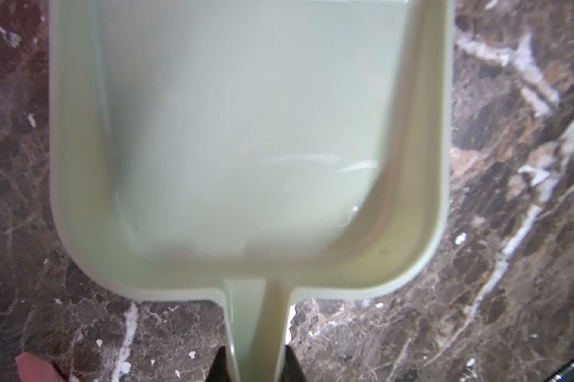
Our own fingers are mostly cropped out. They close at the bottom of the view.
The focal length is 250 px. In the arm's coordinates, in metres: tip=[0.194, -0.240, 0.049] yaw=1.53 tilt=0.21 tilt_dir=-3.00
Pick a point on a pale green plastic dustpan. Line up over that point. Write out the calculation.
Pale green plastic dustpan: pixel (251, 125)
Spot straight below the gripper: (253, 361)
Error right in the picture ~ -0.001 m
Error up in the picture ~ 0.080 m
Picture right, in the arm's axes = (cos(yaw), sin(yaw)) = (cos(1.53), sin(1.53)) = (0.041, 0.999)
Picture up, in the arm's axes = (-sin(yaw), cos(yaw)) = (-0.999, 0.041)
Move = error right * picture right + error up * picture up = -0.001 * (0.041, 0.999) + 0.080 * (-0.999, 0.041) = (-0.080, 0.002) m
Goal = tip + move = (0.194, -0.240) + (-0.080, 0.002) = (0.114, -0.238) m
Length of the move = sqrt((-0.080)**2 + 0.002**2) = 0.080 m
Already lined up (within 0.02 m)? 0.080 >= 0.02, so no
